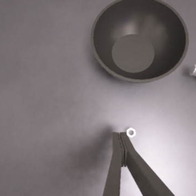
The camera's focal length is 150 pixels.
By how much does the camera's distance to point (60, 141) exceed its distance to point (168, 73)?
Answer:
Around 0.03 m.
Camera distance of the nut located at (133, 130)?
Answer:
Around 0.18 m.
Estimate how far from the lens the bowl located at (139, 40) is.
Answer:
Around 0.21 m.
